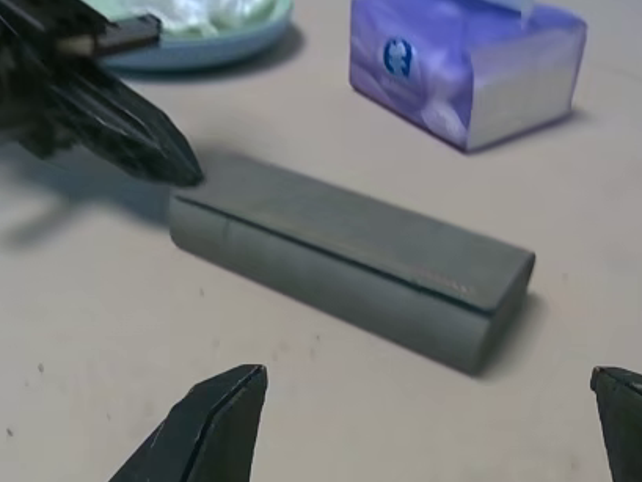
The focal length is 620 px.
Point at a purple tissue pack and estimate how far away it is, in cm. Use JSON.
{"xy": [481, 73], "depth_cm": 34.1}
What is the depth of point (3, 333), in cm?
23.1
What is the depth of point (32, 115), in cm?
26.8
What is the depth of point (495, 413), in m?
0.217
